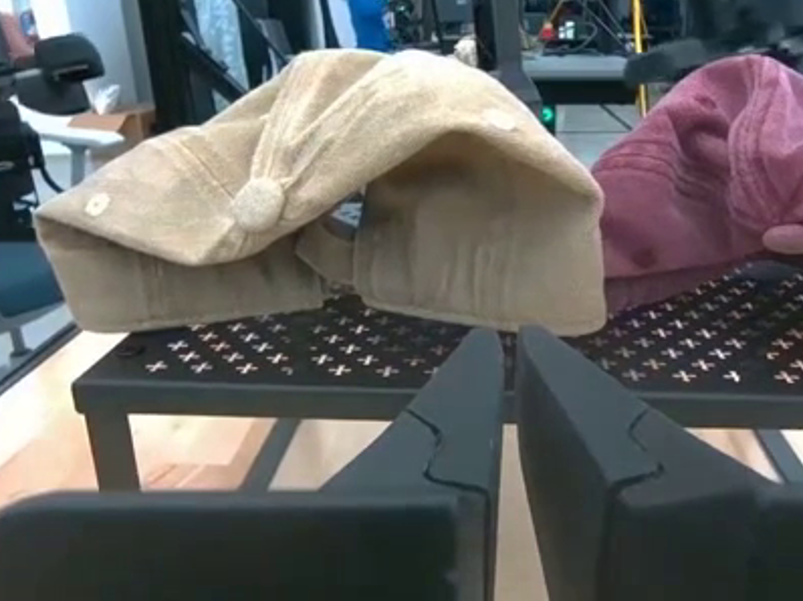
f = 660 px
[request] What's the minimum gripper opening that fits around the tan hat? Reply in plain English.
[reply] From the image, the width of the tan hat is estimated at 0.099 meters.
